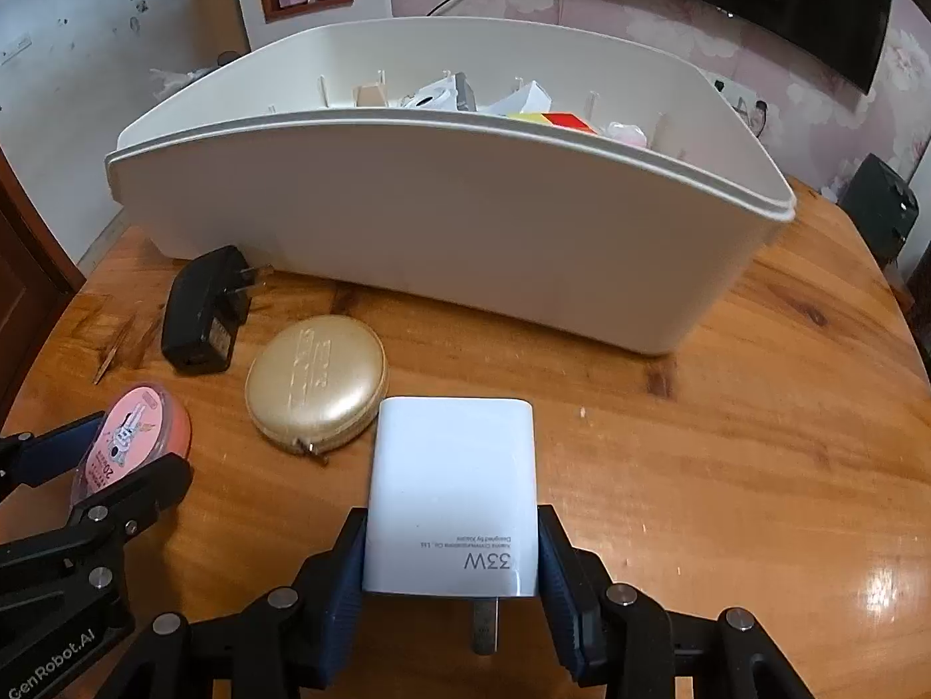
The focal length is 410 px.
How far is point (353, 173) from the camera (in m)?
0.110
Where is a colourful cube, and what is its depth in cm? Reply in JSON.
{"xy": [553, 118], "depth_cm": 14.9}
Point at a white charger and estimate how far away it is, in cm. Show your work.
Pixel: (452, 492)
Edge pixels: (366, 523), (538, 528)
Apparent size = sqrt((538 - 366)**2 + (528 - 523)**2) = 172 px
Physical size ~ 4.3 cm
Distance = focal length * physical size / apparent size = 410 * 4.3 / 172 = 10.2 cm
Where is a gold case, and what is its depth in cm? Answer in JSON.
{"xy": [314, 384], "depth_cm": 12.9}
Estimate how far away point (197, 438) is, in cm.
13.8
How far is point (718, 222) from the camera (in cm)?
8.4
